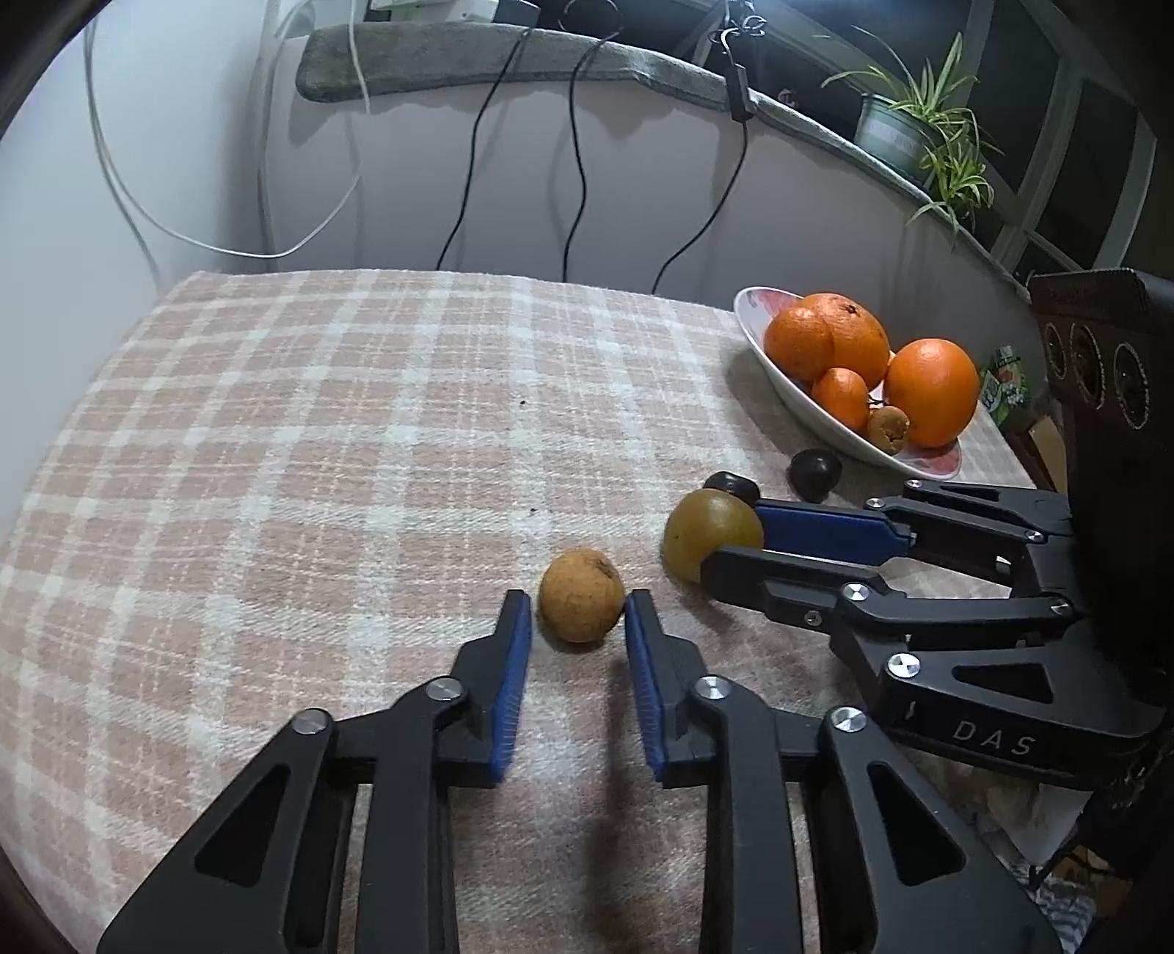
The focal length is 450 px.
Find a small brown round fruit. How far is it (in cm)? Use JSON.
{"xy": [582, 596], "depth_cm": 11.6}
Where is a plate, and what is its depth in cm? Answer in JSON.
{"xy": [799, 400], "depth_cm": 19.7}
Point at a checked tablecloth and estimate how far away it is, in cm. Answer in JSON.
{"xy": [293, 456], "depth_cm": 14.4}
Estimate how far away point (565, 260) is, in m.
0.441
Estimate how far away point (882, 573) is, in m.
0.175
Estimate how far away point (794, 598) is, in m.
0.105
